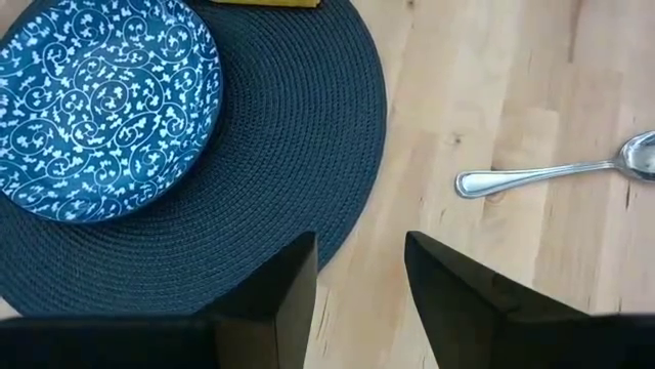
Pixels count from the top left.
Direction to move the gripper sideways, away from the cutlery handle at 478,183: left.
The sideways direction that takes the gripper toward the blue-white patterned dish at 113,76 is left.
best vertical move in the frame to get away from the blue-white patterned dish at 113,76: down
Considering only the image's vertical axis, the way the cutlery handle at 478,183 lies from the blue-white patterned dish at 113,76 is down.
